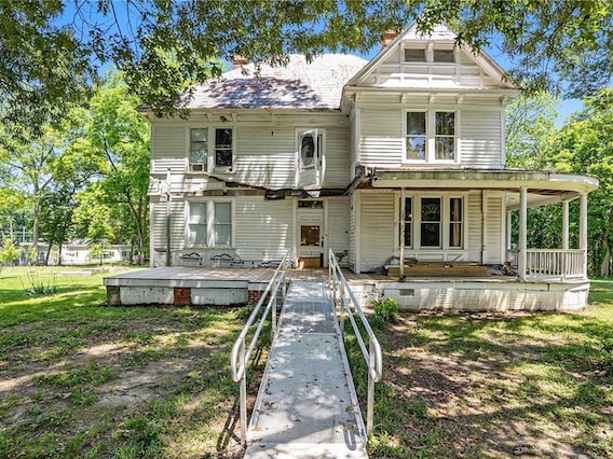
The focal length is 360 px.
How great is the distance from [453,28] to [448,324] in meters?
6.05

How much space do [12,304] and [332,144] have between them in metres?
10.9

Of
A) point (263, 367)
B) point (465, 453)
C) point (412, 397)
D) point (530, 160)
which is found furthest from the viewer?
point (530, 160)

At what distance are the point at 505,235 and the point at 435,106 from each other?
4952mm

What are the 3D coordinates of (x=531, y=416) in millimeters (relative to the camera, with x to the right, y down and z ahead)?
(2637, 2191, 4069)

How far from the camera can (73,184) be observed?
30.0 meters

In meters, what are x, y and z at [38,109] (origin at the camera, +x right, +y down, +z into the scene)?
(-5.51, -2.48, 7.57)

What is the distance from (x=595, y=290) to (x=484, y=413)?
42.1ft

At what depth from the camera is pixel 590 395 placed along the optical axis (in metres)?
4.56

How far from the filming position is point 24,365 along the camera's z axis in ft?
18.3

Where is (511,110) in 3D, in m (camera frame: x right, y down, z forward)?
(16.18, -9.43, 27.52)

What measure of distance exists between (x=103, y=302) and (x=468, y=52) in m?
13.3

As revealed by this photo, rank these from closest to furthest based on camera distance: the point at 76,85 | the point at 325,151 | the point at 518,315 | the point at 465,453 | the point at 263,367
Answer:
the point at 465,453 → the point at 263,367 → the point at 76,85 → the point at 518,315 → the point at 325,151

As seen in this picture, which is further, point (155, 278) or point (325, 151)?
point (325, 151)

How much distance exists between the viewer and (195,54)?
685 cm

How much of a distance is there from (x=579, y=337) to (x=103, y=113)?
26905 mm

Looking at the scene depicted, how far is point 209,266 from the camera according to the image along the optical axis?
13272 mm

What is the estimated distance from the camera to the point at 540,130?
1041 inches

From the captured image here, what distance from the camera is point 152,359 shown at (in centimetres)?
578

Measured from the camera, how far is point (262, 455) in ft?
10.4

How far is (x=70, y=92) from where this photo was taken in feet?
22.8

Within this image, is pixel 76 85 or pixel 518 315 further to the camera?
pixel 518 315

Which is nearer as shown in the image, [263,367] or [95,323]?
[263,367]
